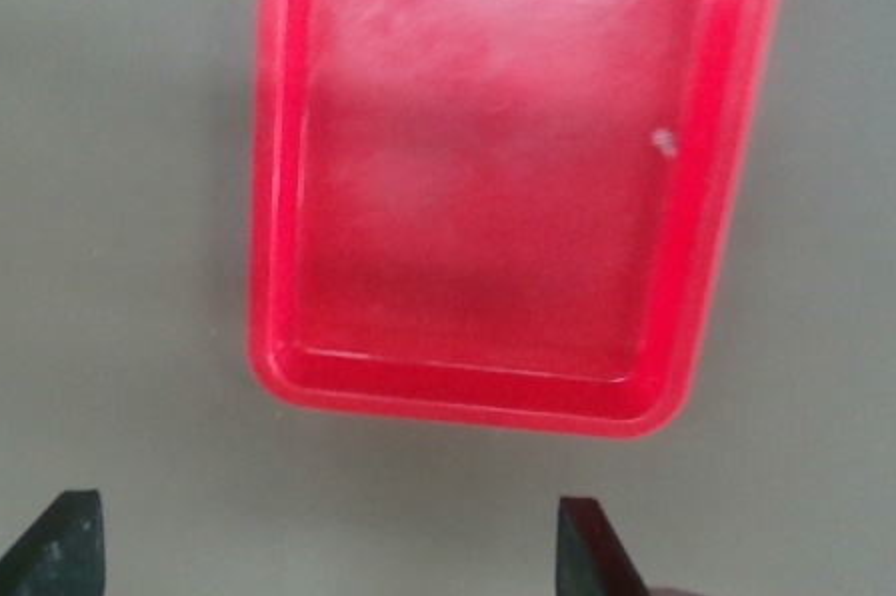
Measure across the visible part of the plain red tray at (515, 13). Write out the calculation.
Real size ≈ 26.4 cm
Opposite edges: (257, 100), (743, 144)
Size in the image = sqrt((743 - 257)^2 + (144 - 100)^2) = 488 px
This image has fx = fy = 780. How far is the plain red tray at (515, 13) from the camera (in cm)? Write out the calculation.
Depth = focal length * real size / size in the image = 780 * 26.4 / 488 = 42.2 cm
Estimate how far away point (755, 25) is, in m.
0.397
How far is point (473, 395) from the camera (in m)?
0.475
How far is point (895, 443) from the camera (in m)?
0.492
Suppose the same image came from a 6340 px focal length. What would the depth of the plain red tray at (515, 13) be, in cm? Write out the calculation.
Depth = focal length * real size / size in the image = 6340 * 26.4 / 488 = 343.0 cm
